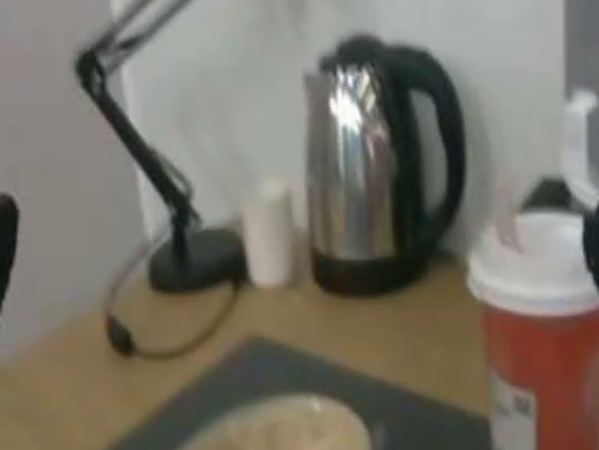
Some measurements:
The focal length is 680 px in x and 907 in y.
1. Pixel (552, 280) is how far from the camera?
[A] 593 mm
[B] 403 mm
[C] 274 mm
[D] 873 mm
[B]
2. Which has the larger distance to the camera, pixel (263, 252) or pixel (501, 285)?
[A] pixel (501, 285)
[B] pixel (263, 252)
[B]
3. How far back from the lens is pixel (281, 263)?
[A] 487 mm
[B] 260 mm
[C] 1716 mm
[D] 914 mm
[D]
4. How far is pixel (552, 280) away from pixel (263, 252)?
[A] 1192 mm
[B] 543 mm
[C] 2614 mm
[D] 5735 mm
[B]
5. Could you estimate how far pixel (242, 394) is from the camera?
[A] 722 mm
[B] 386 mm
[A]
